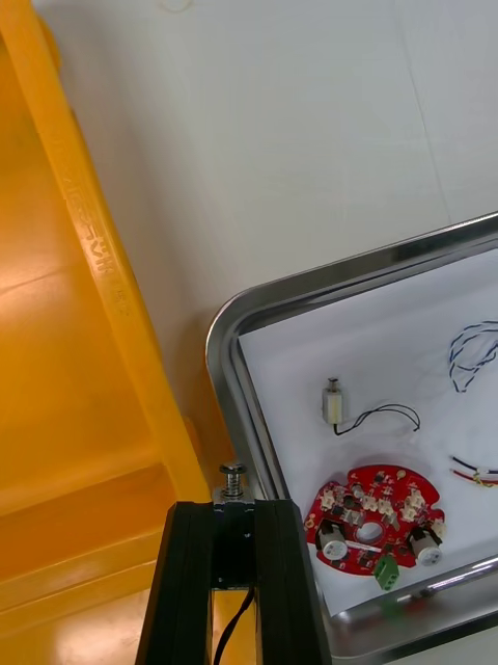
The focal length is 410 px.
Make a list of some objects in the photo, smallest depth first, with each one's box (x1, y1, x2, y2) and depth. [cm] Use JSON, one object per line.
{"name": "yellow plastic bin", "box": [0, 0, 210, 640], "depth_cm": 26.2}
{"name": "red circuit board", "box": [305, 464, 444, 576], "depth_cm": 26.3}
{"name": "white paper sheet", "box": [241, 250, 498, 614], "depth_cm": 26.5}
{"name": "blue and white wire", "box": [448, 320, 498, 393], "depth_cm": 27.1}
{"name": "silver metal tray", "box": [206, 213, 498, 665], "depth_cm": 27.1}

